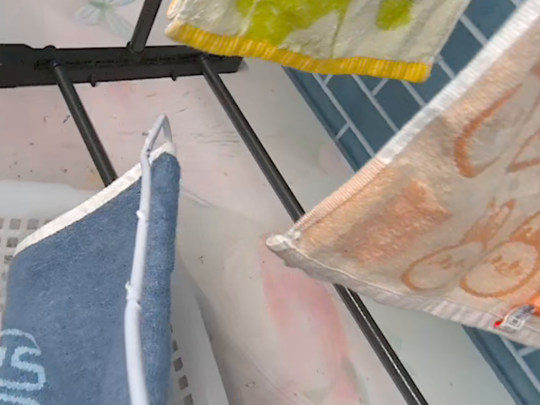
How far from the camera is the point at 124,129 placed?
0.530m

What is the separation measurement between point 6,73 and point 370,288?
1.190ft

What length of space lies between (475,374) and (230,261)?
274mm

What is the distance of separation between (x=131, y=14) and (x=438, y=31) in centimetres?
35.7

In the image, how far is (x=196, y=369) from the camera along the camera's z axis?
297mm

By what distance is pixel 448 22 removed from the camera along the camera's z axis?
453mm

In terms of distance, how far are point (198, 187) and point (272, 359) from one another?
17.1cm

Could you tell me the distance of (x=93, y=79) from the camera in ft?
1.750

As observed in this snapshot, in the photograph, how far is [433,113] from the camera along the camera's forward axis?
24.4 centimetres

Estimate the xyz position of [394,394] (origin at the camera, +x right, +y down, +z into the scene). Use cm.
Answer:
(10.5, 16.3, 51.6)

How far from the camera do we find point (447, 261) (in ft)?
1.067

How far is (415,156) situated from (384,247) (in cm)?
6.4

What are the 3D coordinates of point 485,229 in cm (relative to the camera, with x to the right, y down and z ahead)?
(10.5, 1.4, 31.2)

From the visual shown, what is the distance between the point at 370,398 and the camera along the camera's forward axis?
0.498m

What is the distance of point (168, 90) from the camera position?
60.3 cm

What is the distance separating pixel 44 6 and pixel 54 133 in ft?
0.605

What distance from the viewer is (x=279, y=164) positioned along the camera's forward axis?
62.5 centimetres

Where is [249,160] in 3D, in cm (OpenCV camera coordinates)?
(-2.7, -4.1, 60.5)
